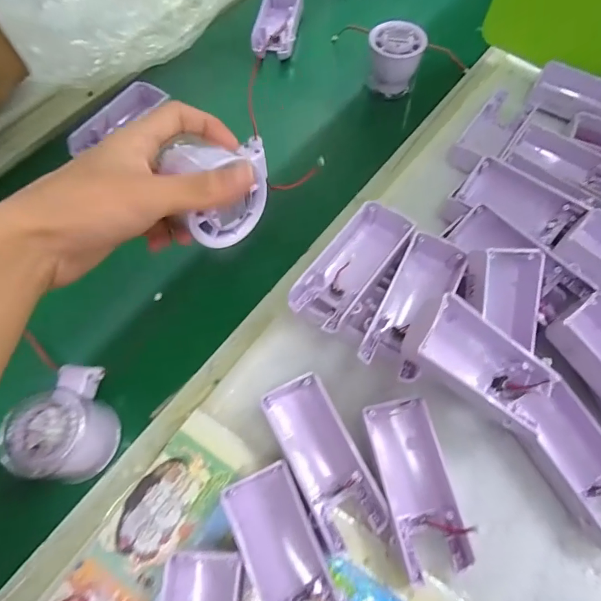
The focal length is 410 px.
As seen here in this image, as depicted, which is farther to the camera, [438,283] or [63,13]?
[63,13]

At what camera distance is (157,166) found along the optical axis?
0.871 ft

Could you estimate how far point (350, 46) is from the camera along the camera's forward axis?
0.509 m

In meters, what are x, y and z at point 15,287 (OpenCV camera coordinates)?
(-0.131, -0.006, 0.191)

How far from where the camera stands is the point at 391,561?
26.9 centimetres

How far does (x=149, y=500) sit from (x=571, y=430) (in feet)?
0.990

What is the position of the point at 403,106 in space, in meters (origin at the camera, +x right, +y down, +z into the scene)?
(0.123, -0.232, 0.496)

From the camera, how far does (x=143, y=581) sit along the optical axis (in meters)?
0.262

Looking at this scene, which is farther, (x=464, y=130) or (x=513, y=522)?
(x=464, y=130)

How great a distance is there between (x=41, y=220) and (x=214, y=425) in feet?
0.584

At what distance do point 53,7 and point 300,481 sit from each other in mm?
574

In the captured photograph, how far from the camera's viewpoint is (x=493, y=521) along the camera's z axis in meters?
0.282

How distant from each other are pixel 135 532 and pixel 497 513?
0.244 meters

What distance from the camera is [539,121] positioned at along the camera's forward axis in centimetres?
44.4

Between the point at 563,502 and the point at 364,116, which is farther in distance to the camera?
the point at 364,116

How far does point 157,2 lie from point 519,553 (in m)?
0.647

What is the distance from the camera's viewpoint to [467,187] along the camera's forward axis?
364mm

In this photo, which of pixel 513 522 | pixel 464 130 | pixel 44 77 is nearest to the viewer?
pixel 513 522

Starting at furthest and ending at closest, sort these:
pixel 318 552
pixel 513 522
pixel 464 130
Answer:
pixel 464 130 → pixel 513 522 → pixel 318 552

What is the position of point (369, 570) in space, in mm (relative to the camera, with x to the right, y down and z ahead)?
(44, 174, 267)

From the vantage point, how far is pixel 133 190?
20.4 centimetres

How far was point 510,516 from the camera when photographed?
28.5 centimetres

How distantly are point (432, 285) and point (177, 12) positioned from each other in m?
0.451
